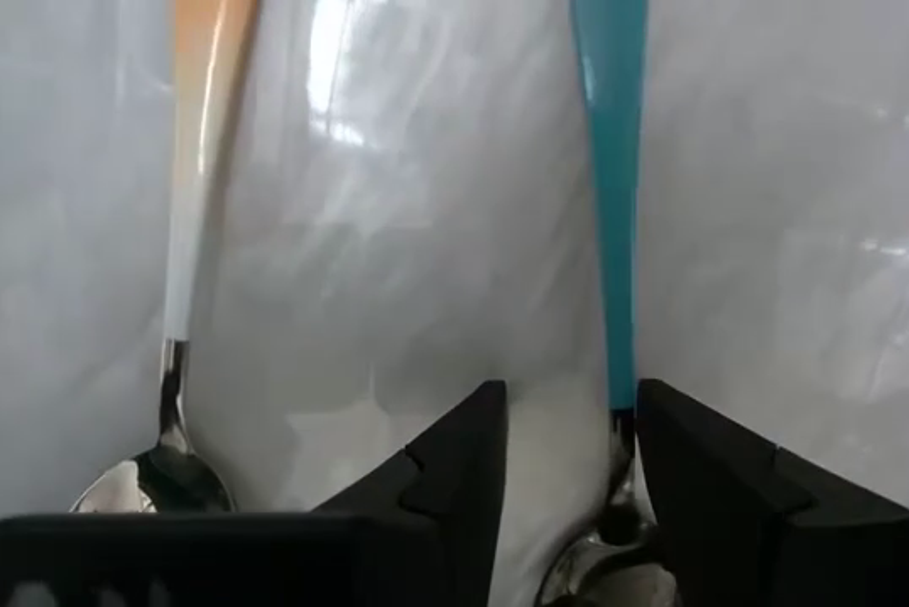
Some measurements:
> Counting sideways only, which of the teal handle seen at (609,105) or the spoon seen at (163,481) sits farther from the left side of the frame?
the teal handle
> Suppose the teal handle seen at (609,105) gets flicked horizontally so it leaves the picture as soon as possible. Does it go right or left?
right
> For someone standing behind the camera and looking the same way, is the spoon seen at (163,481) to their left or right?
left
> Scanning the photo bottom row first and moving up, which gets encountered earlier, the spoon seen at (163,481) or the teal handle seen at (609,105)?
the spoon
